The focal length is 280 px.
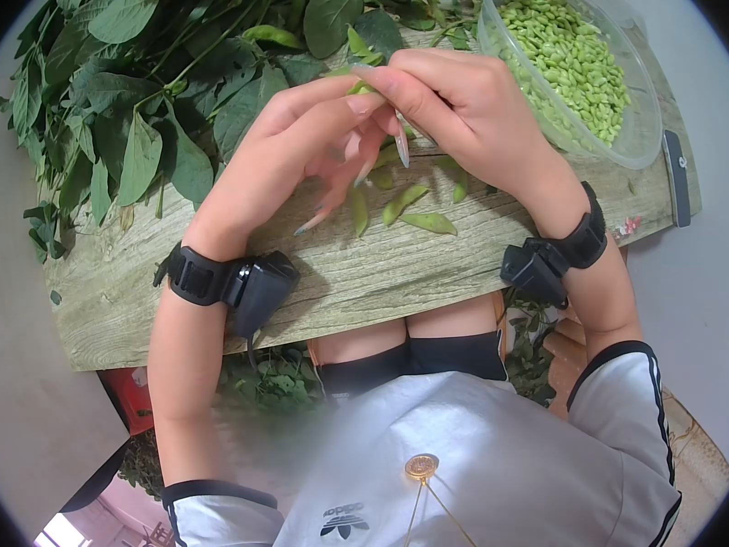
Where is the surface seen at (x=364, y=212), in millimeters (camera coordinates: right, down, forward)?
(0, -47, 213)

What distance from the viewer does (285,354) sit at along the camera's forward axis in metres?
0.827

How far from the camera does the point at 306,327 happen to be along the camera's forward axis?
235 mm

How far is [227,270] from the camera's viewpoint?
0.180 meters

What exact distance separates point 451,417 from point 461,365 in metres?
0.271

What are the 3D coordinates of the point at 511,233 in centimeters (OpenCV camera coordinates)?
(12.9, -3.4, 21.9)

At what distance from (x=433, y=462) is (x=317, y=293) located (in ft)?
0.638

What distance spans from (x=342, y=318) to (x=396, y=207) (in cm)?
10.1

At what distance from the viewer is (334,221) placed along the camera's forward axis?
8.67 inches

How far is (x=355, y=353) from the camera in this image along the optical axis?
442 millimetres

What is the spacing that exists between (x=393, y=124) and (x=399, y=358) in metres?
0.413

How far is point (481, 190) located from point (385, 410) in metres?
0.276

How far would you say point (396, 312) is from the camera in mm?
231

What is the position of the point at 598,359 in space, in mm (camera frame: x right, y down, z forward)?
(236, 87, 198)

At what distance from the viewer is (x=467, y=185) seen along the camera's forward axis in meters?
0.213

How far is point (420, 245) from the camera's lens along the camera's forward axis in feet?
0.731

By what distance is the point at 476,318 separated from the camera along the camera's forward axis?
1.592 ft

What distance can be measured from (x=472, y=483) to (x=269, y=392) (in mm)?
845
